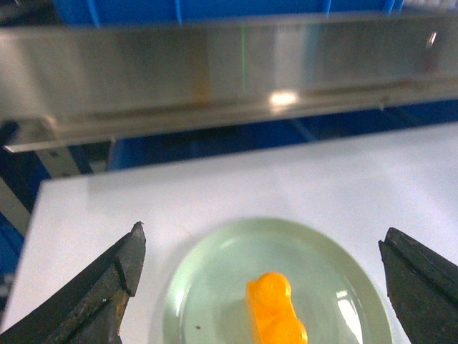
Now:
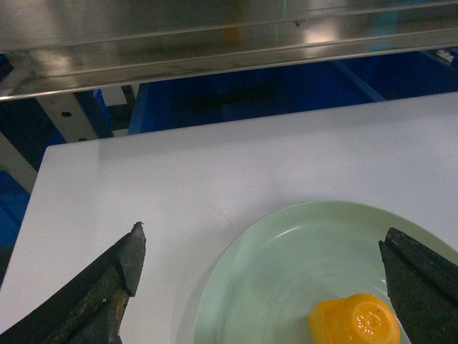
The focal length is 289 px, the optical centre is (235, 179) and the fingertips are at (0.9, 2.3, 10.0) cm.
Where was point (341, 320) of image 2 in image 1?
[258, 289]
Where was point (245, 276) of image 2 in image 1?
[202, 274]
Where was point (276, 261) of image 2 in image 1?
[224, 262]
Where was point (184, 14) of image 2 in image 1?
[162, 90]
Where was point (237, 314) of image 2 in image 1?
[195, 301]
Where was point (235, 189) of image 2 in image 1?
[198, 211]
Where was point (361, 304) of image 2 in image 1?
[269, 277]
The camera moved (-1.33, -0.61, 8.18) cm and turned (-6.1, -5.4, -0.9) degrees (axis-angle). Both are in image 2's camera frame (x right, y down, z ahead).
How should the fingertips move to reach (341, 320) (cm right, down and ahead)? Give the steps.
In image 1: (258, 289)
Lens distortion: small
With the camera's turn undone = (258, 289) rotated by (6.1, 5.4, 0.9) degrees = (283, 257)
Disparity in y = 257 - 320 = -63 px
Pixels from centre = 257 - 179 = 78 px
Depth = (focal length × move down - pixels from centre × move ahead) / disparity = (289 × (-0.61) - 78 × 8.18) / (-63) = (-176.29 - 638.04) / (-63) = -814.33 / (-63) = 12.9 cm
Right of the camera = (x - centre x) × depth / focal length = (341 - 235) × 12.9 / 289 = 4.7 cm
Down from the camera = (y - centre y) × depth / focal length = (320 - 179) × 12.9 / 289 = 6.3 cm
From the fingertips = (right, down, depth) - fingertips = (4.7, 6.3, 12.9) - (0.9, 2.3, 10.0) = (3.8, 4.0, 2.9) cm
Between the fingers? no
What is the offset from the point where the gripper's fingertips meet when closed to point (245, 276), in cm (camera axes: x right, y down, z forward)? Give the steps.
In image 1: (202, 274)
Lens distortion: small
With the camera's turn undone = (202, 274) rotated by (6.1, 5.4, 0.9) degrees = (229, 240)
Disparity in y = 240 - 276 = -36 px
Pixels from centre = 240 - 179 = 61 px
Depth = (focal length × move down - pixels from centre × move ahead) / disparity = (289 × (-0.61) - 61 × 8.18) / (-36) = (-176.29 - 498.98) / (-36) = -675.27 / (-36) = 18.8 cm
Right of the camera = (x - centre x) × depth / focal length = (245 - 235) × 18.8 / 289 = 0.7 cm
Down from the camera = (y - centre y) × depth / focal length = (276 - 179) × 18.8 / 289 = 6.3 cm
From the fingertips = (right, down, depth) - fingertips = (0.7, 6.3, 18.8) - (0.9, 2.3, 10.0) = (-0.2, 4.0, 8.8) cm
Between the fingers? no
